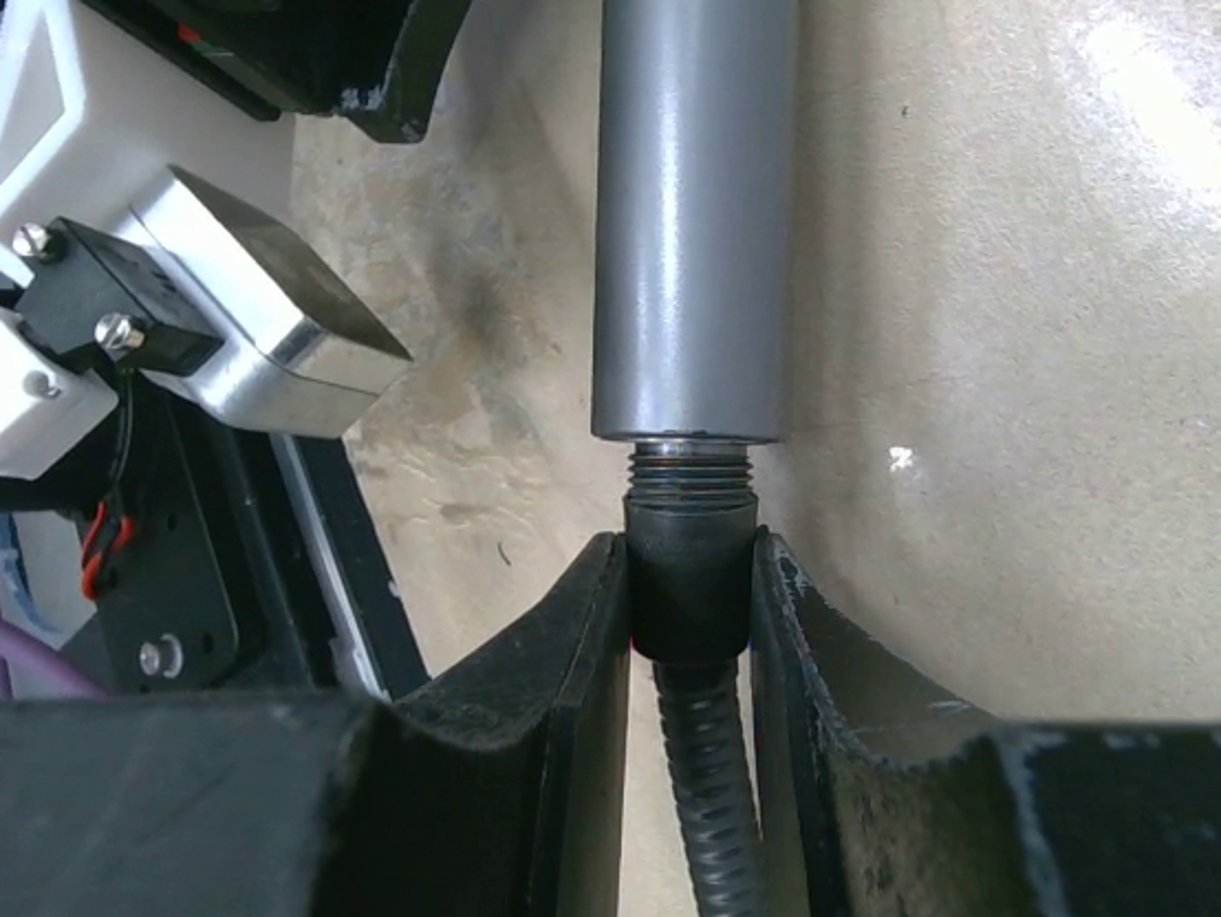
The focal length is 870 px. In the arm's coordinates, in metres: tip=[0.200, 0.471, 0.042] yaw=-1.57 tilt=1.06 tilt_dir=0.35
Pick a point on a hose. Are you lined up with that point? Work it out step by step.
Hose: at (699, 710)
Going straight down, the gripper lands at: (763, 547)
Error right in the image ≈ 0.009 m (measured parallel to the ground, though from here the point appears left of the landing spot)
Error up in the image ≈ -0.023 m
Image right, in the arm's axes = (cos(yaw), sin(yaw)) = (cos(-1.57), sin(-1.57)) = (0.001, -1.000)
Image up, in the arm's axes = (-sin(yaw), cos(yaw)) = (1.000, 0.001)
Move = error right × image right + error up × image up = 0.009 × (0.001, -1.000) + (-0.023) × (1.000, 0.001) = (-0.023, -0.009) m
New position = tip + move = (0.200, 0.471) + (-0.023, -0.009) = (0.177, 0.462) m
Length of the move = √((-0.023)² + (-0.009)²) = 0.025 m
Lined up (within 0.02 m)? 0.025 ≥ 0.02, so no
